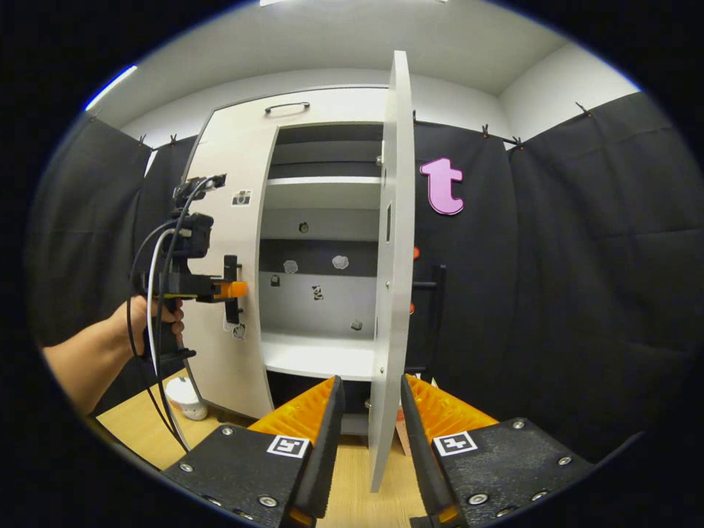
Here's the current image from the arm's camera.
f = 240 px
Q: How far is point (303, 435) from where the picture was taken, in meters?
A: ~0.060 m
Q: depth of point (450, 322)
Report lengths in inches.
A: ~19.1 in
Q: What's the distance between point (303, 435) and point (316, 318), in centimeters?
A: ~47.0 cm
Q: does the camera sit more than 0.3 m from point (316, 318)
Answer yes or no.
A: yes
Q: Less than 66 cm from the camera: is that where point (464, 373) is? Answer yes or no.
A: yes
